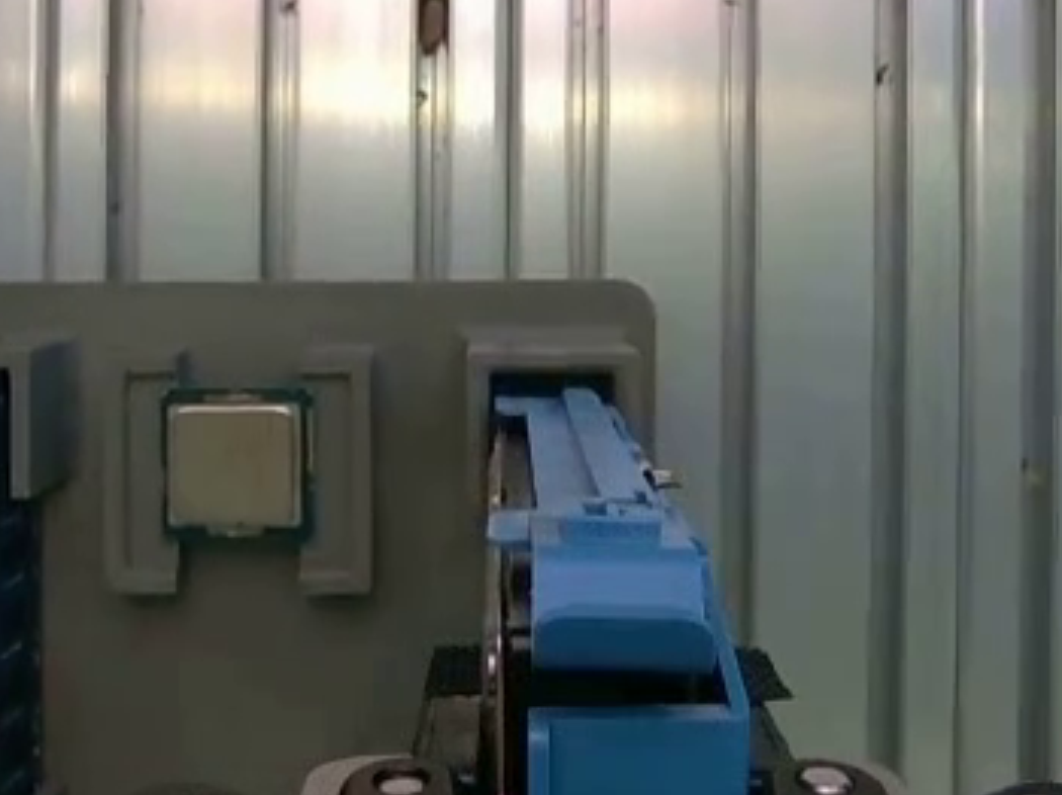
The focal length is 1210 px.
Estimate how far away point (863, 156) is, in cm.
31.6
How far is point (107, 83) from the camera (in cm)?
31.4
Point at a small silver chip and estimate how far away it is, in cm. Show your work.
Position in the image: (232, 447)
Edge pixels: (168, 465), (301, 465)
Size in the image = 301 - 168 = 133 px
Actual size ≈ 3.2 cm
Distance = focal length · actual size / size in the image = 1210 · 3.2 / 133 = 29.1 cm
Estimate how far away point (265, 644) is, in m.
0.30
